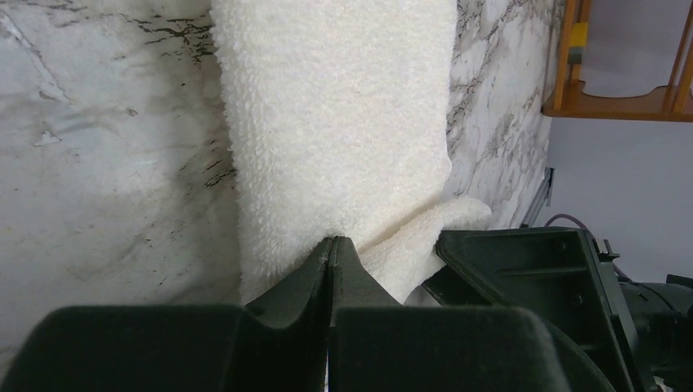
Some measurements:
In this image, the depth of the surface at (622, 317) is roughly 18.1 centimetres.
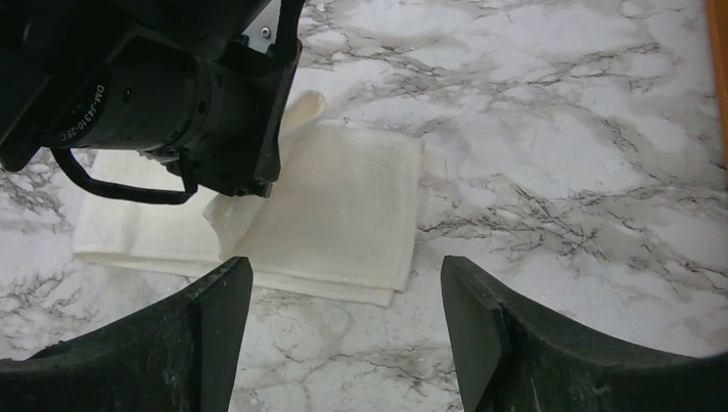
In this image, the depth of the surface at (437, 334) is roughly 35.4 centimetres.
